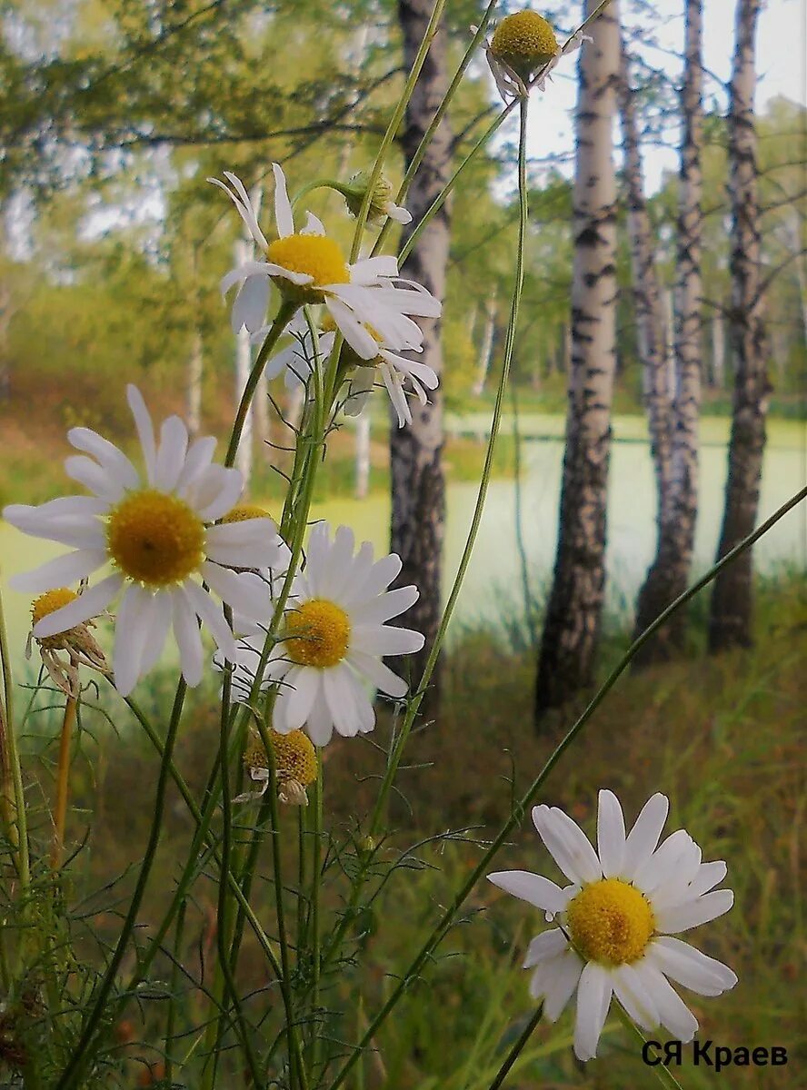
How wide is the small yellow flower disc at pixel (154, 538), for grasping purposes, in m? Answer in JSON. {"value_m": 0.015}
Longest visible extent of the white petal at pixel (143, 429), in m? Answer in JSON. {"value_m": 0.014}
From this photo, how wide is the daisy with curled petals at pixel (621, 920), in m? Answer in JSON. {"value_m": 0.042}
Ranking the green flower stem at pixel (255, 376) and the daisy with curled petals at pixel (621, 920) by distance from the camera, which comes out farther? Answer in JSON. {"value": "daisy with curled petals"}
